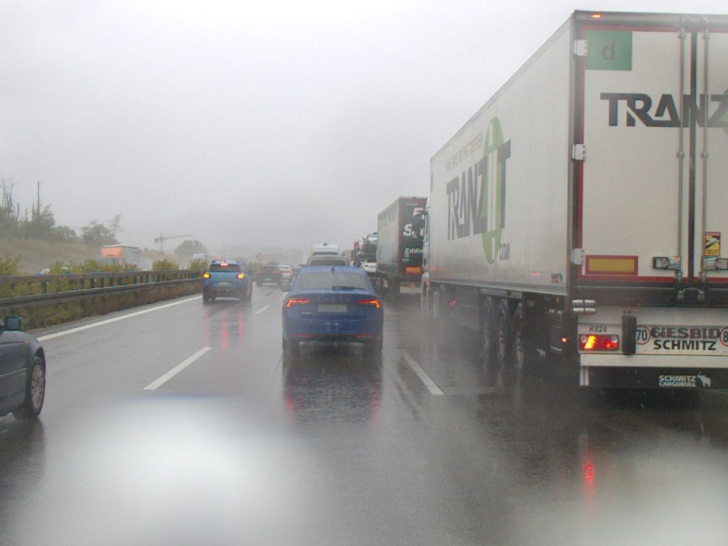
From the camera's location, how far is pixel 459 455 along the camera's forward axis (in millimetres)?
10112

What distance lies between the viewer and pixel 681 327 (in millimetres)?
10276

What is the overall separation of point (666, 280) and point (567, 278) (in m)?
1.03

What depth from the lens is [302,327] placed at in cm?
1575

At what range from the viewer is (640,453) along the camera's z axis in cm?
786

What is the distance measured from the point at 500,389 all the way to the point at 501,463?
2.35ft

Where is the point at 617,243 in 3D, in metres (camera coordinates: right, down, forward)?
(2.68, -0.30, 10.20)

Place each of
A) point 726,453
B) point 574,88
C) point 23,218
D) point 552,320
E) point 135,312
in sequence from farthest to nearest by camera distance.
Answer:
point 135,312 > point 23,218 > point 552,320 > point 574,88 > point 726,453

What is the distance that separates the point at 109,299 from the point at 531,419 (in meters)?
24.4

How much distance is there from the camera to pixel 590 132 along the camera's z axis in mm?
10084

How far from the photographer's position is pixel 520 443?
10055 millimetres

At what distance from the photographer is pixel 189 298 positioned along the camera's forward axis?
41205 mm

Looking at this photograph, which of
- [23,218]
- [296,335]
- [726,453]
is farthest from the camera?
[23,218]

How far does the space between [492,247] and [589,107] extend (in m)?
1.71

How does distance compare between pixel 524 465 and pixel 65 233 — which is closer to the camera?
pixel 524 465

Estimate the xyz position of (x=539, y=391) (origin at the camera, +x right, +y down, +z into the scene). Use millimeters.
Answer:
(1832, 1177, 10112)

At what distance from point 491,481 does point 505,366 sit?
115 centimetres

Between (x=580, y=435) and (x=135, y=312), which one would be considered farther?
(x=135, y=312)

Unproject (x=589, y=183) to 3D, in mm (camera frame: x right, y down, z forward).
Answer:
(2345, -884, 10032)

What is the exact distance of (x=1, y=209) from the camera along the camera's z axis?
2050 centimetres

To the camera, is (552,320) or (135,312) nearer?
(552,320)

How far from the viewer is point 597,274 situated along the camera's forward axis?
10.1m

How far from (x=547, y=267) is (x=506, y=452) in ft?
6.21
